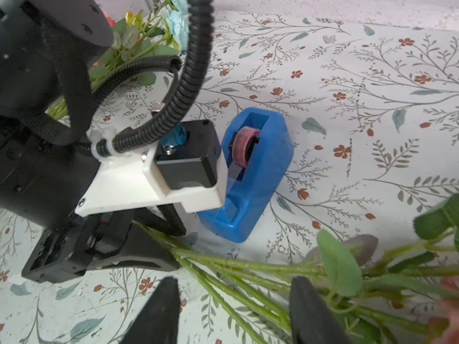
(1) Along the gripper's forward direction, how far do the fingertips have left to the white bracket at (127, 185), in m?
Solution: 0.072 meters in the pointing direction.
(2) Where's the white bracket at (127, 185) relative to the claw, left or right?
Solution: I'd say left.
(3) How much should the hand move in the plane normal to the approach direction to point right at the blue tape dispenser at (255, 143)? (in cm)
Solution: Shift 1.8 centimeters right and 3.3 centimeters down.
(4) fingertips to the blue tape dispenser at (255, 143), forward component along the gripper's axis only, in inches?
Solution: Still 6.6 inches.
